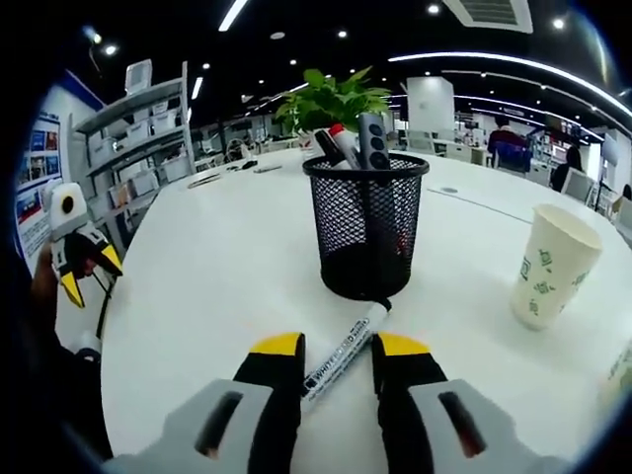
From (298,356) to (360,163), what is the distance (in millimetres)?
147

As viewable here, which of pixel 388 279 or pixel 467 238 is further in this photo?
pixel 467 238

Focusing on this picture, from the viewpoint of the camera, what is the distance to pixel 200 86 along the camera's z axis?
286.5cm

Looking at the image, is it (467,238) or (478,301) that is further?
(467,238)

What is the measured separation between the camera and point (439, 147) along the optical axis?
2.56 meters

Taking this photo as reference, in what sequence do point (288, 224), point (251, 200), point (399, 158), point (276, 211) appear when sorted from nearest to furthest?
point (399, 158) < point (288, 224) < point (276, 211) < point (251, 200)

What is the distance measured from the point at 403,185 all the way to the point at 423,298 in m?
0.09

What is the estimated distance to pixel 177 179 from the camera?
5.739ft

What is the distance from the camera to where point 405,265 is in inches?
6.00

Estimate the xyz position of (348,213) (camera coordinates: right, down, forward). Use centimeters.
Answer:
(0.9, -1.7, 12.6)

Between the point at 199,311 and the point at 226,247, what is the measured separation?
11.3 centimetres

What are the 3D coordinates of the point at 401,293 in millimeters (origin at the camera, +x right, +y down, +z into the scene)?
(55, 42, 158)

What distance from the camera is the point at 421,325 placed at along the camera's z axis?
129 millimetres

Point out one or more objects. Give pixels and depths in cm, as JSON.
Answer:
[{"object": "whiteboard marker", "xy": [345, 342], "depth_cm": 11.5}, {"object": "pen holder", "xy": [365, 225], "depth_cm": 12.6}]

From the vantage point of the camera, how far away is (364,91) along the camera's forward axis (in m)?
0.52

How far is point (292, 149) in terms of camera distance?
144.6cm

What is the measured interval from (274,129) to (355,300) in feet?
19.51

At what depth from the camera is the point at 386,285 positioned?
0.15m
